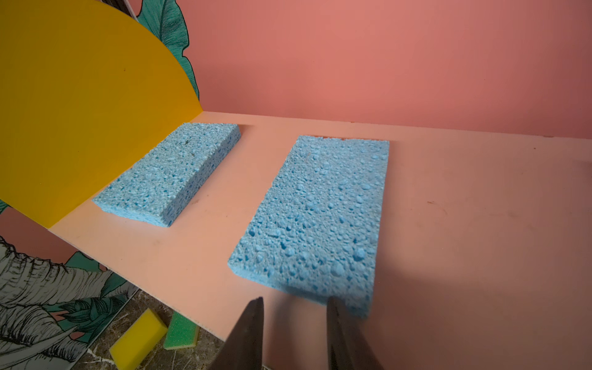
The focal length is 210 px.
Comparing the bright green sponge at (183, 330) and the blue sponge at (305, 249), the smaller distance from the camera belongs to the blue sponge.
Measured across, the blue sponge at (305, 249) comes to 0.072 meters.
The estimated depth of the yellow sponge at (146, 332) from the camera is 0.479 meters.
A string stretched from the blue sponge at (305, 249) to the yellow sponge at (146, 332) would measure 0.577 meters.
